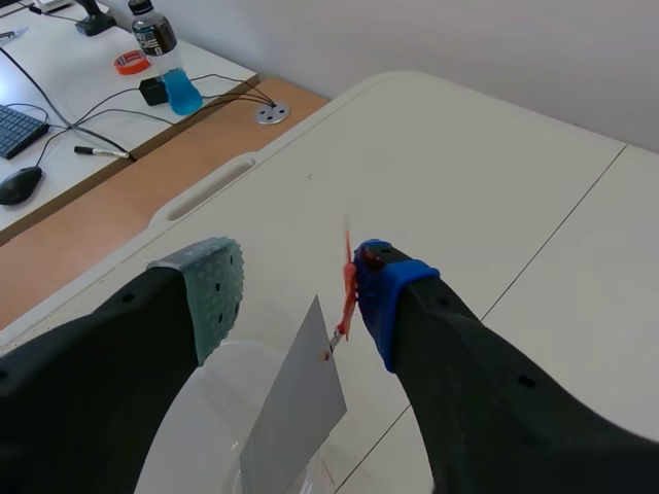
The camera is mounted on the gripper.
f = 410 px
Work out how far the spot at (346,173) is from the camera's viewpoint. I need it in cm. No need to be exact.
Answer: 39 centimeters
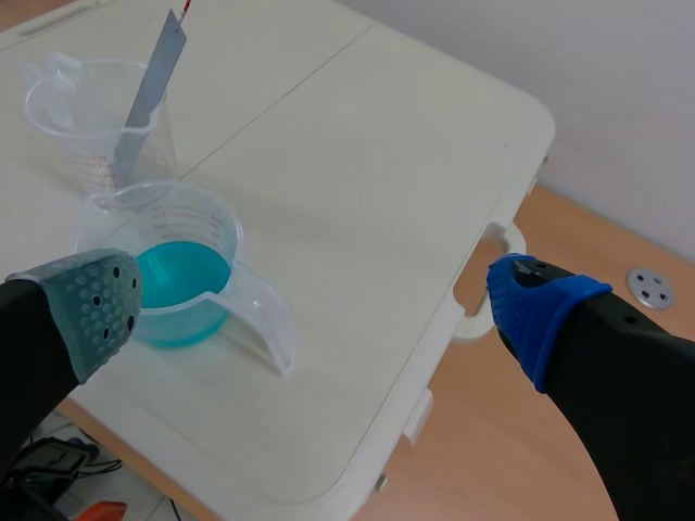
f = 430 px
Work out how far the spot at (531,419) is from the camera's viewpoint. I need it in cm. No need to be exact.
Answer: 54 centimeters
